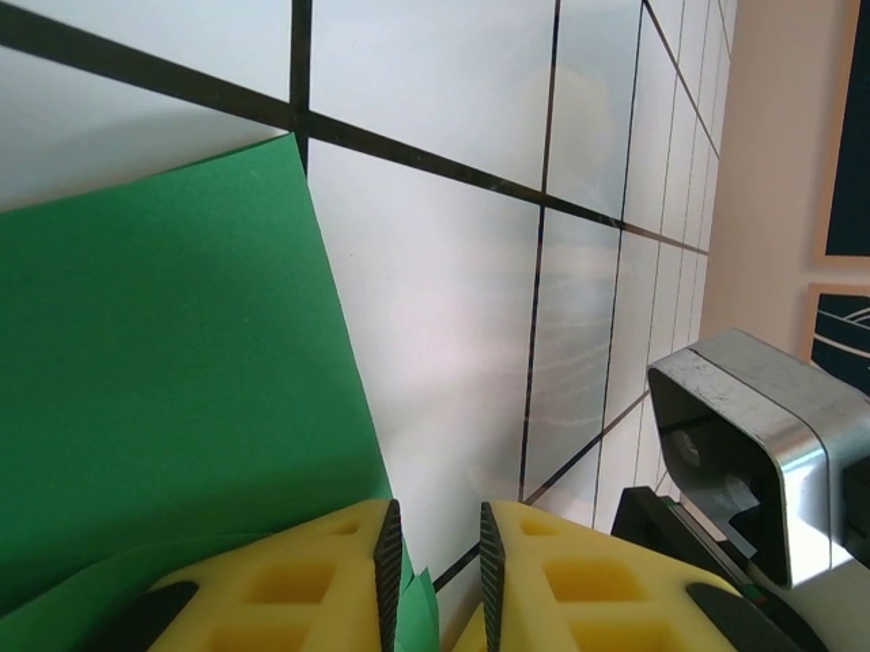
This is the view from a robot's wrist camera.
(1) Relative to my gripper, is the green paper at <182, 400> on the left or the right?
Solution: Left, I think.
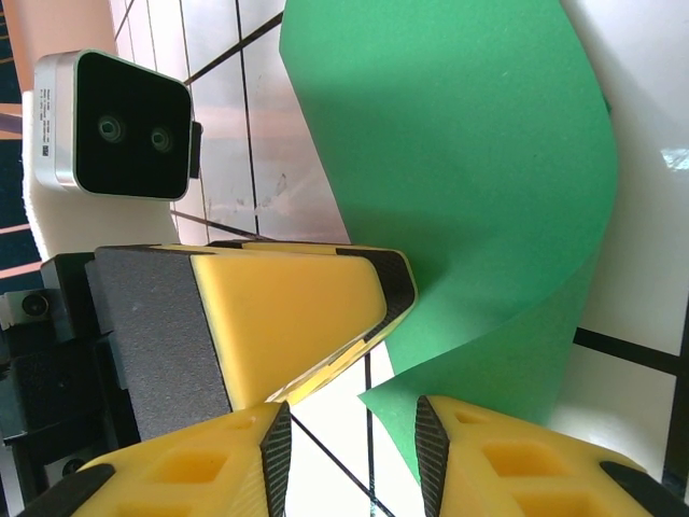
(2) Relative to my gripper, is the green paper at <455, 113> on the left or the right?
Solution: Right, I think.
